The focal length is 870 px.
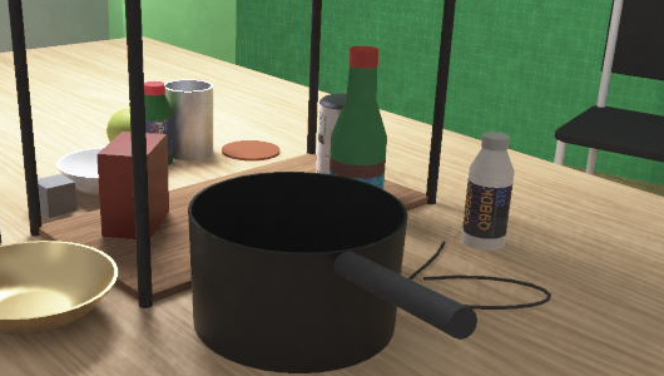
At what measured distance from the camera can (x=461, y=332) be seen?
1.869ft

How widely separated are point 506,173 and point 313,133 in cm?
36.9

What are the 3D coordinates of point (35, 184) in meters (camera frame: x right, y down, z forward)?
(-0.334, -0.004, 0.970)

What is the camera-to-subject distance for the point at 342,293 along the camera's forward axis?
72.8 cm

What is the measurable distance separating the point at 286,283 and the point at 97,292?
226 millimetres

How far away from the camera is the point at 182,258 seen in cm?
92.9

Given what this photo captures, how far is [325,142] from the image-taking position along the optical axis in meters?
1.099

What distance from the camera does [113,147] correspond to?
96.2cm

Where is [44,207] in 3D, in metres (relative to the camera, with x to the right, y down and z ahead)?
(-0.349, 0.023, 1.042)

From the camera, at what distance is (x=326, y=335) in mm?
738

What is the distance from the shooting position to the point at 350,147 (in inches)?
35.94

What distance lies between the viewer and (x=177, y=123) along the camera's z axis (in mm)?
1243

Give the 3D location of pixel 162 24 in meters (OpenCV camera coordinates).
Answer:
(-0.424, -0.408, 2.178)

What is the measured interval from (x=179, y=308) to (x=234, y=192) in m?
0.128

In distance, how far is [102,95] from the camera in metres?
1.576
